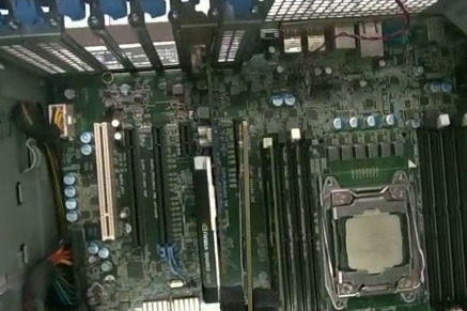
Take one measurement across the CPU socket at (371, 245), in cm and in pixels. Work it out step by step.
True span ≈ 8.2 cm
Opposite edges: (363, 188), (378, 294)
Apparent span = √((378 - 363)² + (294 - 188)²) = 107 px
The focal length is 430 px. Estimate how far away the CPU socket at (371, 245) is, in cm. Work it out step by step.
Distance = focal length · true span / apparent span = 430 · 8.2 / 107 = 33.0 cm
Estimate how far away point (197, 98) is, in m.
0.325
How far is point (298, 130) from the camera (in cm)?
31.0
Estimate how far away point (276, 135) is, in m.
0.324
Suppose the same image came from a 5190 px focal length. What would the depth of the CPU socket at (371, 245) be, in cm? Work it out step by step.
Distance = focal length · true span / apparent span = 5190 · 8.2 / 107 = 397.7 cm
